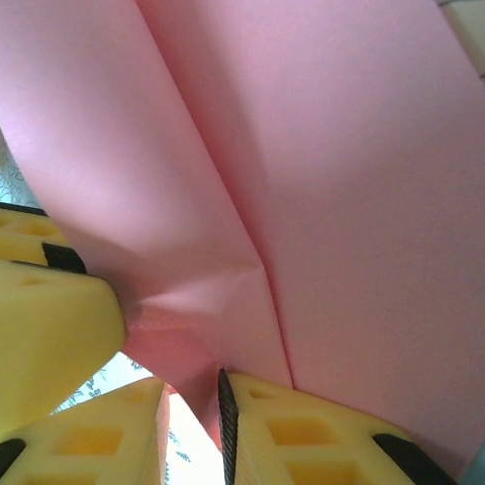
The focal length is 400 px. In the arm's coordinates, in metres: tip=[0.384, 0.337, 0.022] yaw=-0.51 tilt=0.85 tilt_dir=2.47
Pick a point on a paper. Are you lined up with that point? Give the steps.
Paper: pixel (352, 202)
Going straight down, the gripper lands at: (197, 392)
Gap right in the image ≈ 0.029 m
Gap up in the image ≈ 0.048 m
Image right, in the arm's axes = (cos(yaw), sin(yaw)) = (cos(-0.51), sin(-0.51)) = (0.873, -0.488)
Image up, in the arm's axes = (-sin(yaw), cos(yaw)) = (0.488, 0.873)
Move = gap right * image right + gap up * image up = 0.029 * (0.873, -0.488) + 0.048 * (0.488, 0.873) = (0.049, 0.028) m
Goal = tip + move = (0.384, 0.337) + (0.049, 0.028) = (0.433, 0.365) m
Distance to move = sqrt(0.049^2 + 0.028^2) = 0.056 m
Lined up (within 0.02 m)? 0.056 >= 0.02, so no
